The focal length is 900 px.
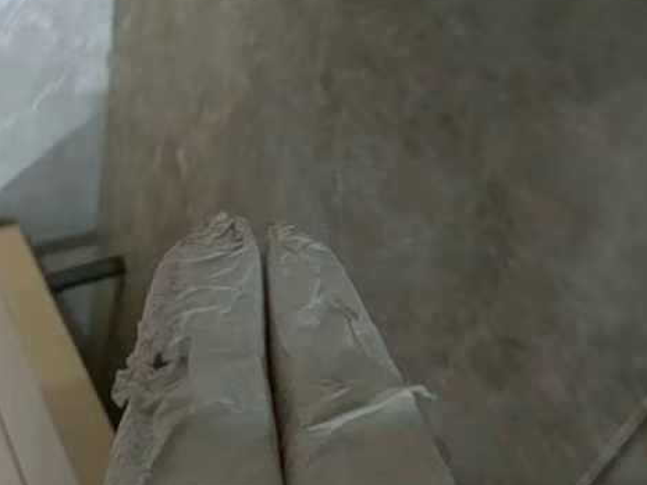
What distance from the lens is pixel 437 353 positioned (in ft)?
1.493

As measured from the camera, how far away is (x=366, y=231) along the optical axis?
48.8cm

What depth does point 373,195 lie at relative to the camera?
18.85 inches

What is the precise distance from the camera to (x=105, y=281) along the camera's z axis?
824mm

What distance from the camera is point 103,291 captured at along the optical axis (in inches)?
32.74

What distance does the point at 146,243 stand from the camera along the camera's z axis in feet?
2.470

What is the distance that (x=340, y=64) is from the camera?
48.5 cm
